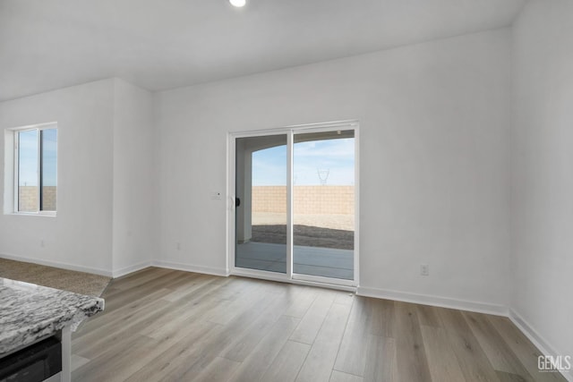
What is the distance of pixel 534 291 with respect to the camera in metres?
2.19

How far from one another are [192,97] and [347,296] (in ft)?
11.6

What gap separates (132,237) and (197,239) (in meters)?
0.97

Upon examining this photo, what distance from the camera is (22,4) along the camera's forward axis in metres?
2.32

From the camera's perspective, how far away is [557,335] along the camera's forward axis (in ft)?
6.15

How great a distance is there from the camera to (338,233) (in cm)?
394

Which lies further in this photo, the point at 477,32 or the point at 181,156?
the point at 181,156

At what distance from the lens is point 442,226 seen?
2.83 m

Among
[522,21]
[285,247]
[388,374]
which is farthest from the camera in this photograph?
[285,247]

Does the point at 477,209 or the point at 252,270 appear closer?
the point at 477,209

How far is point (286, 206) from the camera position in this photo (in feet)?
11.8

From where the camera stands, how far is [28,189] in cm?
475

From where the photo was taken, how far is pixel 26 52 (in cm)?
312

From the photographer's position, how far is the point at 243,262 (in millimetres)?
3863

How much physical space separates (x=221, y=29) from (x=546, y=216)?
3251 mm

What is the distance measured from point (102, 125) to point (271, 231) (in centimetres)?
284

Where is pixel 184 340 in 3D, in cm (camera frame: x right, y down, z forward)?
(-83, 122, 217)

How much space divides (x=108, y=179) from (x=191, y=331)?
2600 mm

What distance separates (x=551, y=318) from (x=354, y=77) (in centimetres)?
283

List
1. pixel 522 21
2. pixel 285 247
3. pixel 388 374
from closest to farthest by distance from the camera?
pixel 388 374 < pixel 522 21 < pixel 285 247

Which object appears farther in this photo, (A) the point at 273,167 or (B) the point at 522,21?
(A) the point at 273,167

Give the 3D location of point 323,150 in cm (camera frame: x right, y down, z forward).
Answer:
(50, -54, 358)

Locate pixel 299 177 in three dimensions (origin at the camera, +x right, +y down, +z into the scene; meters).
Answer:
(0.18, -0.18, 3.68)
